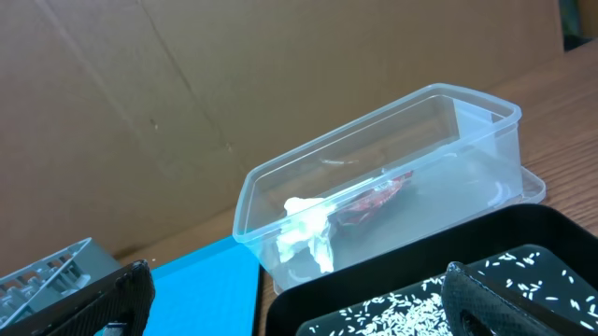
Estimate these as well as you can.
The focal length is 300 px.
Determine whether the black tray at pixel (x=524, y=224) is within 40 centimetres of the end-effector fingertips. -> Yep.
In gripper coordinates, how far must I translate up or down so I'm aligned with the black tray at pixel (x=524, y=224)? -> Down: 8.4 centimetres.
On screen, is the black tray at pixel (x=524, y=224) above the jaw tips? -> Yep.
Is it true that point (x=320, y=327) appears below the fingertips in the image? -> Yep.
